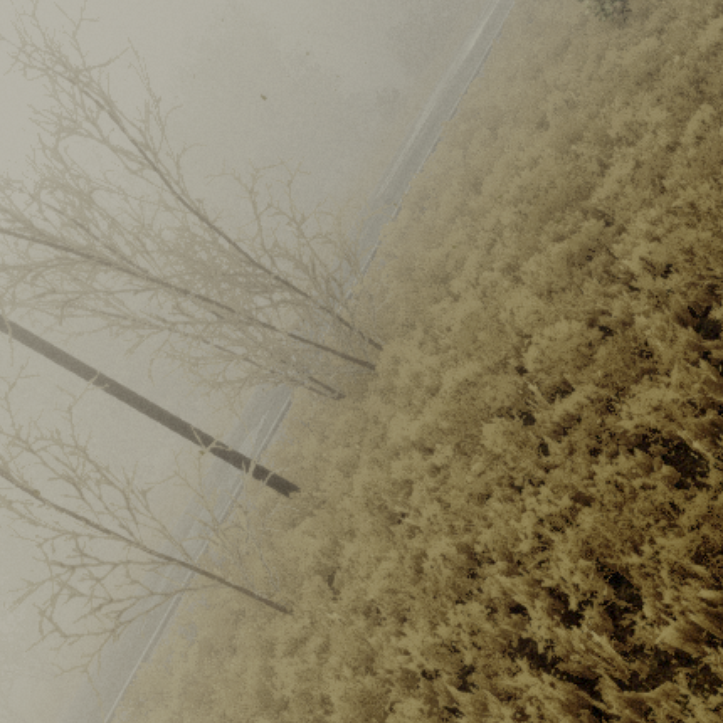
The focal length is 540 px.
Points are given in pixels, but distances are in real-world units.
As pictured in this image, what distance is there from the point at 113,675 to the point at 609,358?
17.1 m

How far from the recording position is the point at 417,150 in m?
22.3

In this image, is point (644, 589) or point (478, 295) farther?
point (478, 295)

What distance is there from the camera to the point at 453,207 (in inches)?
507

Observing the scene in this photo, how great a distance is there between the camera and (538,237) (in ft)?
27.4

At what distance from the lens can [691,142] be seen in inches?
268

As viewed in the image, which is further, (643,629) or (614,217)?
(614,217)

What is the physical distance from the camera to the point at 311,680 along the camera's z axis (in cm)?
686

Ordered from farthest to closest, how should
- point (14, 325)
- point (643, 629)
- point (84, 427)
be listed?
point (84, 427) → point (14, 325) → point (643, 629)

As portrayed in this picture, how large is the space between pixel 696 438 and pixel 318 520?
616 cm

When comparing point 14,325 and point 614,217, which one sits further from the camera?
point 14,325

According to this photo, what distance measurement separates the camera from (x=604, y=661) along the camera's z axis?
163 inches

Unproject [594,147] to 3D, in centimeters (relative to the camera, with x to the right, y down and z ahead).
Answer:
(352, -327, 863)

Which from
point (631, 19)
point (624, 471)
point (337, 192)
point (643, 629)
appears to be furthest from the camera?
point (337, 192)

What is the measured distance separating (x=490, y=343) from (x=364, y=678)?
14.5ft

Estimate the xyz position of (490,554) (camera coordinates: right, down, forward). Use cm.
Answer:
(128, 195, 552)

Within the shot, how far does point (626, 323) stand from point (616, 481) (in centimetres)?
201

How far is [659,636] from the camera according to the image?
3.68 metres

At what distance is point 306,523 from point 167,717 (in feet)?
15.0

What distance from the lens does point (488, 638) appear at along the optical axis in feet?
16.3

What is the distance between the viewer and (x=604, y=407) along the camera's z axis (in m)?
5.69
